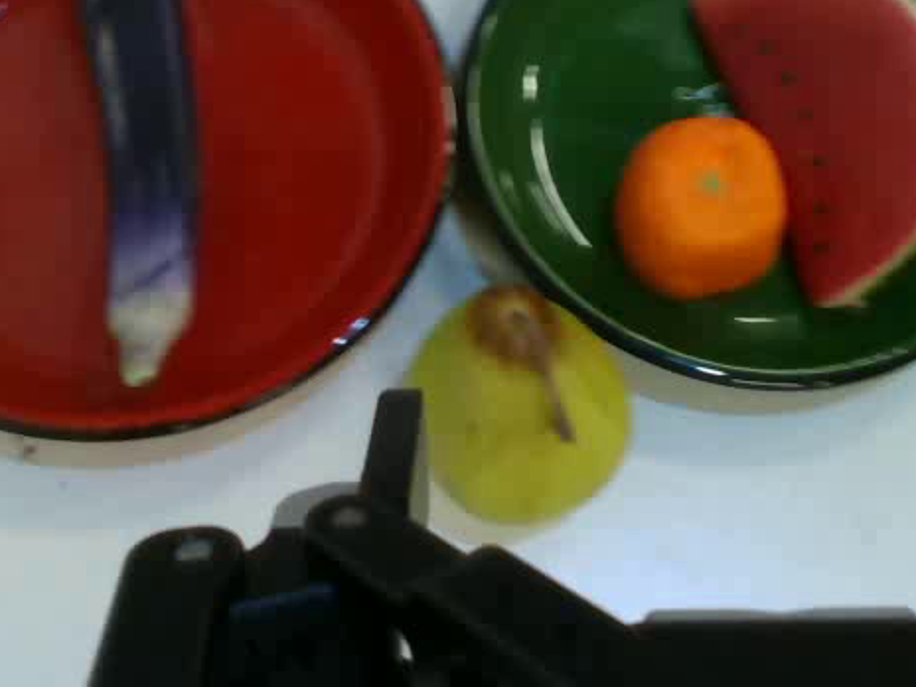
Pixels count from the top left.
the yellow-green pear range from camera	367 millimeters
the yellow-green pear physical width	75 millimeters
